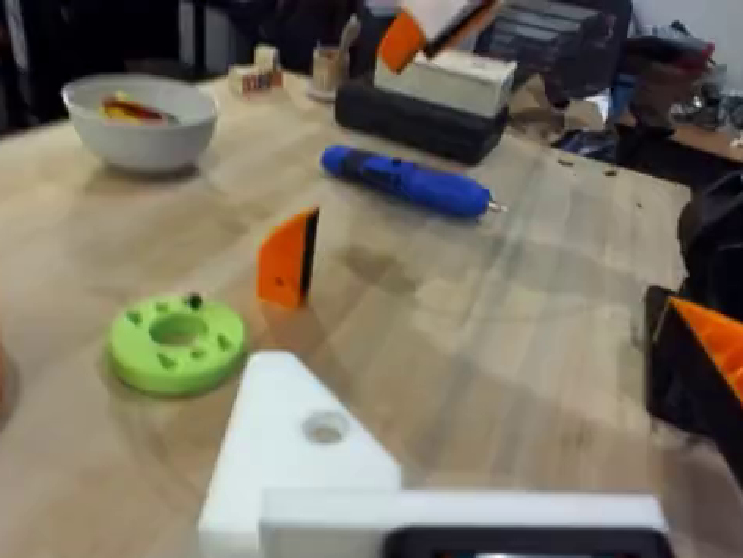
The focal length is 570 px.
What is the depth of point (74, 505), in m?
0.294
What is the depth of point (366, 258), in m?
0.550
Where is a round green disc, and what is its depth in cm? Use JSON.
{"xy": [175, 343], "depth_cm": 40.1}
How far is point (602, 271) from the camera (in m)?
0.617
